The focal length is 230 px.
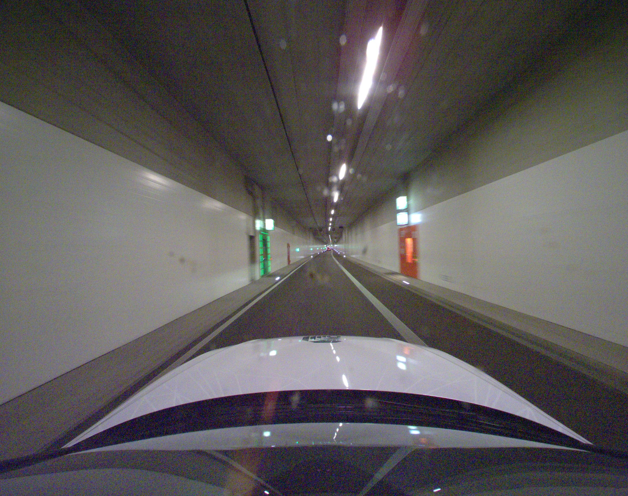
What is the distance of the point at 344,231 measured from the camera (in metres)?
51.5

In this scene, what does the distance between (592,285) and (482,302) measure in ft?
8.34

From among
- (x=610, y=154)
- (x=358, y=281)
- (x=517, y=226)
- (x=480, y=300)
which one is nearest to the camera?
(x=610, y=154)

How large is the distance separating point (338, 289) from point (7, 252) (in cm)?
776

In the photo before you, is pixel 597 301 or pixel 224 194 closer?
pixel 597 301

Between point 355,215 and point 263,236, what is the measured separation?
1494cm

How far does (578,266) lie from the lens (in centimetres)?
395

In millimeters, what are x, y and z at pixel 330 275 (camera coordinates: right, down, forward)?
(682, 1623, 13565)

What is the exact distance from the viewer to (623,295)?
11.1 feet

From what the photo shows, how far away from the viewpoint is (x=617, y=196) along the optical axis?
338 cm

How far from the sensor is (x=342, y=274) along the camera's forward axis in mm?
13732

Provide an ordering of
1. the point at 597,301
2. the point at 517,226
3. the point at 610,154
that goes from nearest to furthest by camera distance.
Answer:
1. the point at 610,154
2. the point at 597,301
3. the point at 517,226

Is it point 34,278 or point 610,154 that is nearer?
point 34,278

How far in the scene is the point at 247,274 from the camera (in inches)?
391

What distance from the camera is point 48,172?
2780 mm

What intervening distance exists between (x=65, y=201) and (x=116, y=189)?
2.73 feet

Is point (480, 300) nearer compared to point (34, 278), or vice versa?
point (34, 278)

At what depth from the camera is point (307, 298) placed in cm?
717

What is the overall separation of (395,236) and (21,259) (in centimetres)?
1359

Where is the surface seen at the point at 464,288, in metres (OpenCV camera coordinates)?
(4.47, 1.25, 7.20)

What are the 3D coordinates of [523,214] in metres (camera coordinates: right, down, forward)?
(4.35, -0.67, 4.97)

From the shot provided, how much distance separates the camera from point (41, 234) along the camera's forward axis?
8.81 ft

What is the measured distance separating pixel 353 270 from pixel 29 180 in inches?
573
